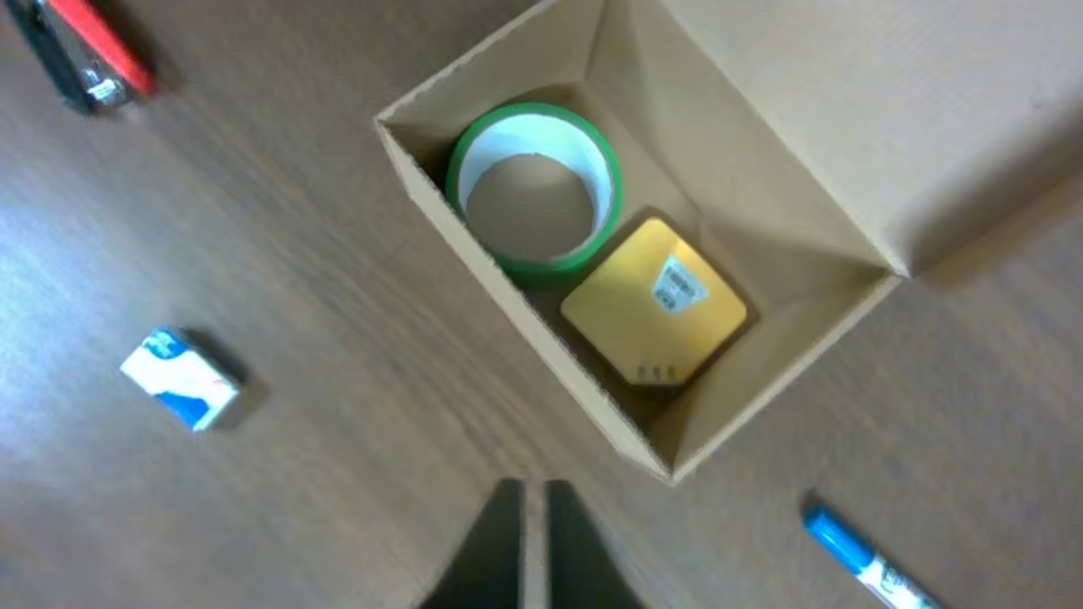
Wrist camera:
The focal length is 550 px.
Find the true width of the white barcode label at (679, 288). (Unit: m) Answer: 0.025
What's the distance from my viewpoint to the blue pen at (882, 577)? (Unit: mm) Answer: 300
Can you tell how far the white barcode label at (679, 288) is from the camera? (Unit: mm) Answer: 310
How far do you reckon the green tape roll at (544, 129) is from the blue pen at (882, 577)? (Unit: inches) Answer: 12.2
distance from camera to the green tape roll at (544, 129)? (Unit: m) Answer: 0.299
